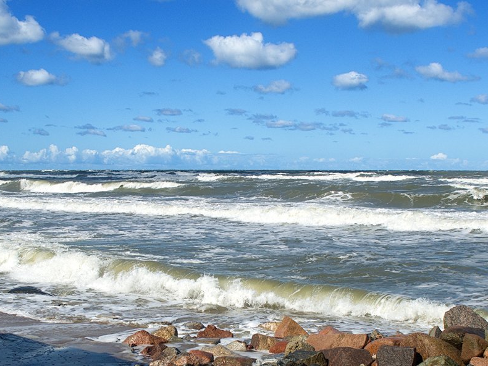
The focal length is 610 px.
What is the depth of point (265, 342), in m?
7.391
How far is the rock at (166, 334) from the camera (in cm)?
785.5
